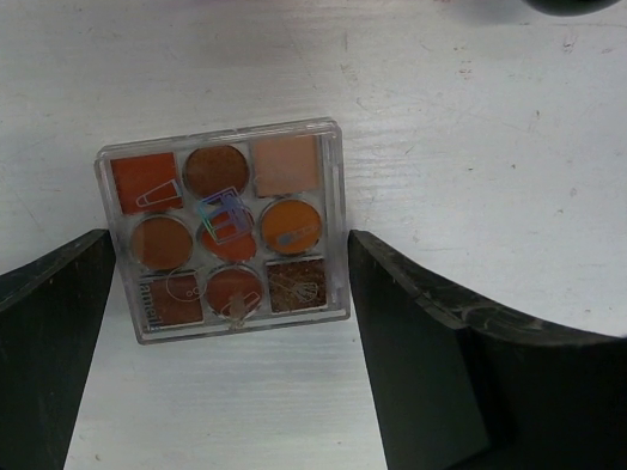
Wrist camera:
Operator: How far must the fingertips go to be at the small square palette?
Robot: Roughly 0.3 inches.
